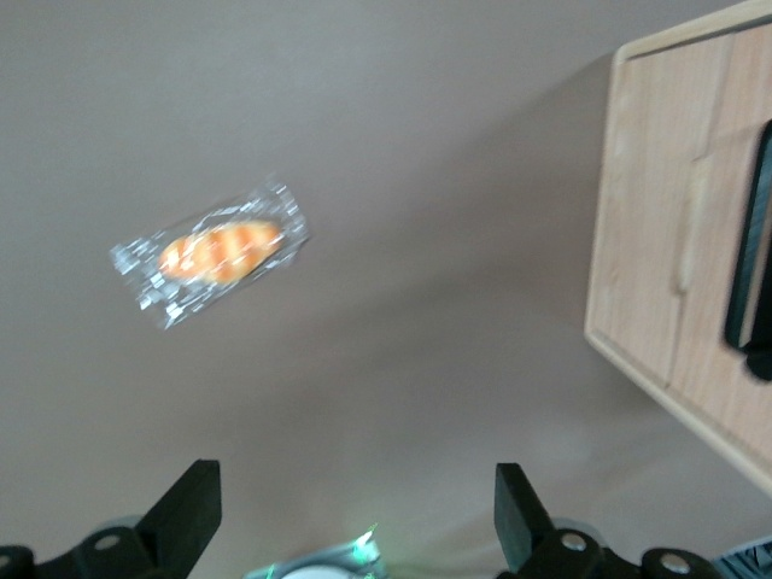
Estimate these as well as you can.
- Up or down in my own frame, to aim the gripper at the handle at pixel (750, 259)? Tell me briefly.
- It's up.
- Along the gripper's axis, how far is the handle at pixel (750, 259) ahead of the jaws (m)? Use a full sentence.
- Along where the gripper points, the separation between its tips and the handle at pixel (750, 259) is 0.187 m.
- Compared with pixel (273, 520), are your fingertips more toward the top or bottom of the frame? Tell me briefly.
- The fingertips are nearer the top of the frame than pixel (273, 520).
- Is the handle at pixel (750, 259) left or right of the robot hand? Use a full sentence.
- To center on the handle at pixel (750, 259), the arm must translate right.
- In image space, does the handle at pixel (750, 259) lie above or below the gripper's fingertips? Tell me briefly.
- The handle at pixel (750, 259) appears above the gripper's fingertips in the frame.
